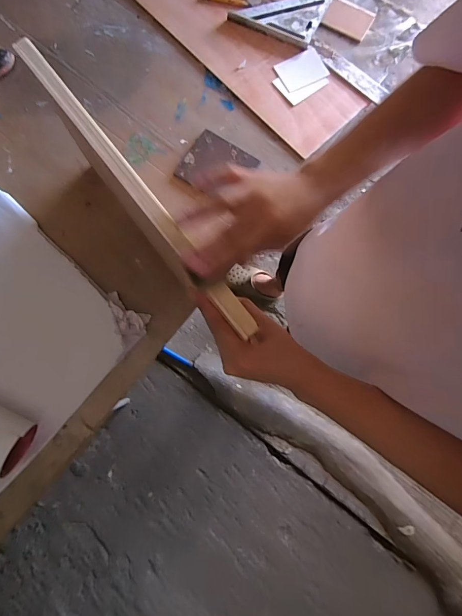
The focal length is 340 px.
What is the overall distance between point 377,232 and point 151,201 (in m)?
0.239

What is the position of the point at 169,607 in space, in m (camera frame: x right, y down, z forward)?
(-0.219, 0.980, 1.285)

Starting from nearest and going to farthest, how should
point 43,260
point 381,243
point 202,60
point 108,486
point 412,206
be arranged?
point 412,206 < point 381,243 < point 43,260 < point 202,60 < point 108,486

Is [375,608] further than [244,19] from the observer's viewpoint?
Yes

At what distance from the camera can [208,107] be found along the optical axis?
63.8 cm

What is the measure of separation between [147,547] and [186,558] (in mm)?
140

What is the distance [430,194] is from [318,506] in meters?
1.338

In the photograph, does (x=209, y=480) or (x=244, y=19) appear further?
(x=209, y=480)

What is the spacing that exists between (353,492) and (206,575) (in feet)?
1.917

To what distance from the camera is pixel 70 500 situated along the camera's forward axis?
4.152 feet

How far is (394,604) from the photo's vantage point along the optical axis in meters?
1.476

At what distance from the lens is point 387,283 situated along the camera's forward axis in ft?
1.199

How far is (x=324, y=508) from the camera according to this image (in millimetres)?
1369

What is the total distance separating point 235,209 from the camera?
322mm

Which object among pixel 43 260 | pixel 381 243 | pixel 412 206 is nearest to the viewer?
pixel 412 206

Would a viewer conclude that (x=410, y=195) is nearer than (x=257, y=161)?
Yes

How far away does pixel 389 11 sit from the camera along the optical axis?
2.255 ft

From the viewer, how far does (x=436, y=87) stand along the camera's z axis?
12.83 inches

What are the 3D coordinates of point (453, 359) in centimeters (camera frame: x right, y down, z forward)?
(17.3, 3.7, 29.6)

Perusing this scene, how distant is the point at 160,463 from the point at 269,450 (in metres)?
0.405

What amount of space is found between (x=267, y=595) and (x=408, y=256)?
144.8cm

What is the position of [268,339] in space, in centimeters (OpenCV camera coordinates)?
(3.7, 3.0, 37.9)

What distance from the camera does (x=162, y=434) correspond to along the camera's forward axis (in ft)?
4.383
